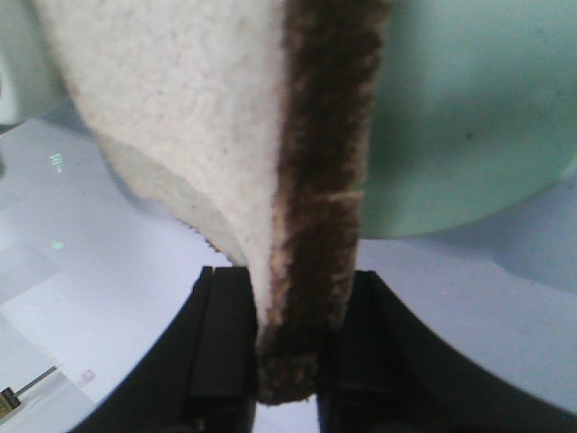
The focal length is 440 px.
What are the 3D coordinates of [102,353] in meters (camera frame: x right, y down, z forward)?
(-0.188, 0.158, 0.450)

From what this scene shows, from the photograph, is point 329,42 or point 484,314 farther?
point 484,314

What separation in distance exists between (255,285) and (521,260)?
84 mm

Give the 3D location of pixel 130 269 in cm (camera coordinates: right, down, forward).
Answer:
(-11.1, 5.1, 31.1)

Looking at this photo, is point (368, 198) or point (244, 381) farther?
point (368, 198)

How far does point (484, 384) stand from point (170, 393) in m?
0.05

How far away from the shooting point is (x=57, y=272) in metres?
0.43

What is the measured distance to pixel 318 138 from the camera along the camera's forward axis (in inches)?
2.62

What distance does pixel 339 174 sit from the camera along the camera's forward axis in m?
0.07

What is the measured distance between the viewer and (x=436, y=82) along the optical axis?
11.3 cm

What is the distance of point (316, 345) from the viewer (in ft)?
0.28

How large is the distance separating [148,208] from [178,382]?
0.644 ft

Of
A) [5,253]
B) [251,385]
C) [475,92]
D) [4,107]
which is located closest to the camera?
[251,385]

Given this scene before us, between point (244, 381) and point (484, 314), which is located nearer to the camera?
point (244, 381)

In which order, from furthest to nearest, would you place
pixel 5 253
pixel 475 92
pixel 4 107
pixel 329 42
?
pixel 5 253 → pixel 4 107 → pixel 475 92 → pixel 329 42

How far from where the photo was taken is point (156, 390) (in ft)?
0.23

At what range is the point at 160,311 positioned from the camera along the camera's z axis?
0.31 meters

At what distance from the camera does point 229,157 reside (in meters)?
0.09

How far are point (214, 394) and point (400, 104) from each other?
8.6 centimetres

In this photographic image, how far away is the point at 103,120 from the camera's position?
14.5 cm

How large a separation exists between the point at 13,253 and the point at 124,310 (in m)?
0.24

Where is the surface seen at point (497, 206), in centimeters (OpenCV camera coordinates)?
(4.9, 0.2, 10.6)

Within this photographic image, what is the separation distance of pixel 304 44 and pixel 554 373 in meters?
0.14
